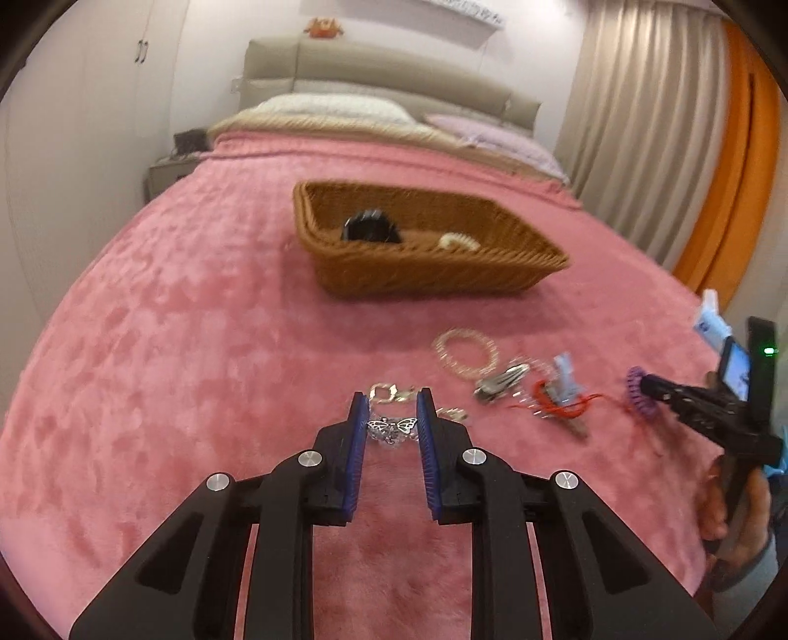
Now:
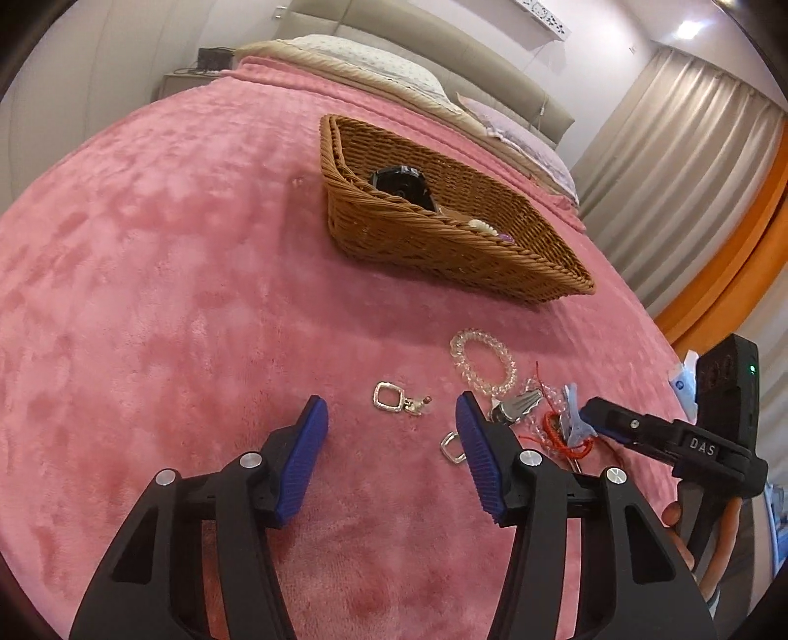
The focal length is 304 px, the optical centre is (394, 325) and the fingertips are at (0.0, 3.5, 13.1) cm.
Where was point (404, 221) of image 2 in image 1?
[368, 260]
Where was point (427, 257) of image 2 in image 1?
[400, 281]
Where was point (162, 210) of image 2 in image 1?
[187, 294]
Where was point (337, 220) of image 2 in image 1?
[322, 271]
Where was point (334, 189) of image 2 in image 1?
[311, 250]
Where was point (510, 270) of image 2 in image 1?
[477, 272]
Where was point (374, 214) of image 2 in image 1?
[343, 261]
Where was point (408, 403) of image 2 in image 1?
[399, 395]
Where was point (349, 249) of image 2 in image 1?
[339, 291]
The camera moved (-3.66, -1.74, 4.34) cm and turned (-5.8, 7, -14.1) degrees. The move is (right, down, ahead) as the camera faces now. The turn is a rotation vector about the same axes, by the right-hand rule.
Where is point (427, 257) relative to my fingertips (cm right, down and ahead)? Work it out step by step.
Match in image 1: (400, 281)
Lens distortion: small
With the camera's turn undone = (400, 281) rotated by (5.8, -7, 14.1) degrees = (378, 247)
Disparity in x = 378 - 427 = -49 px
Pixels from centre = 378 - 394 = -16 px
Depth = (focal length × move right - pixels from centre × move ahead) / disparity = (304 × (-3.66) - (-16) × 4.34) / (-49) = (-1112.64 - (-69.44)) / (-49) = -1043.2 / (-49) = 21.3 cm
Right of the camera ≈ 2.3 cm
Down from the camera ≈ -4.9 cm
From the fingertips = (right, down, depth) - fingertips = (2.3, -4.9, 21.3) - (0.0, 3.5, 13.1) = (2.3, -8.4, 8.2) cm
Between the fingers? no
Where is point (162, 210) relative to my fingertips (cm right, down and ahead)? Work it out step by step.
Match in image 1: (187, 294)
Lens distortion: too large to triangulate
Estimated depth ≈ 14.6 cm
Right of the camera ≈ -15.4 cm
Down from the camera ≈ -7.6 cm
From the fingertips = (right, down, depth) - fingertips = (-15.4, -7.6, 14.6) - (0.0, 3.5, 13.1) = (-15.4, -11.1, 1.5) cm
Between the fingers? no
